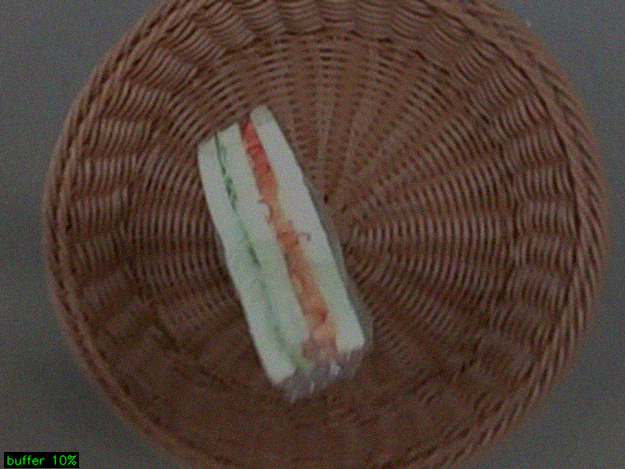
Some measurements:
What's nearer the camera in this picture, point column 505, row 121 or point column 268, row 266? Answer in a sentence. For point column 505, row 121 versus point column 268, row 266, closer to the camera is point column 268, row 266.
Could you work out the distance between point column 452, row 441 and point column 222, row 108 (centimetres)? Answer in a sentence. As the crow flies, point column 452, row 441 to point column 222, row 108 is 22.4 cm.
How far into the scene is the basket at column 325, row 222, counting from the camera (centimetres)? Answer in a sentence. The estimated depth of the basket at column 325, row 222 from the camera is 41.4 cm.
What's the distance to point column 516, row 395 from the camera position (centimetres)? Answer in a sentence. Along the camera's viewing axis, point column 516, row 395 is 46.1 cm out.
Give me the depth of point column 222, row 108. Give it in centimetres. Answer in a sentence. Point column 222, row 108 sits 47.4 cm from the camera.
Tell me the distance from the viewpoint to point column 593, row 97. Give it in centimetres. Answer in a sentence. Point column 593, row 97 is at a depth of 49.1 cm.
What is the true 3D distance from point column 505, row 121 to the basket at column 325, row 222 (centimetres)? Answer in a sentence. Point column 505, row 121 and the basket at column 325, row 222 sit about 12.2 cm from each other.
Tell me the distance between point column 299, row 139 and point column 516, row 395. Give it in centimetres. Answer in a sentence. Going straight from point column 299, row 139 to point column 516, row 395 covers 18.3 cm.
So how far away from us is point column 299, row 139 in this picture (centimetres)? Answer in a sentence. The estimated depth of point column 299, row 139 from the camera is 47.7 cm.
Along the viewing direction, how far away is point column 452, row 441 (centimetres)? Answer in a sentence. The image puts point column 452, row 441 at a depth of 47.1 cm.
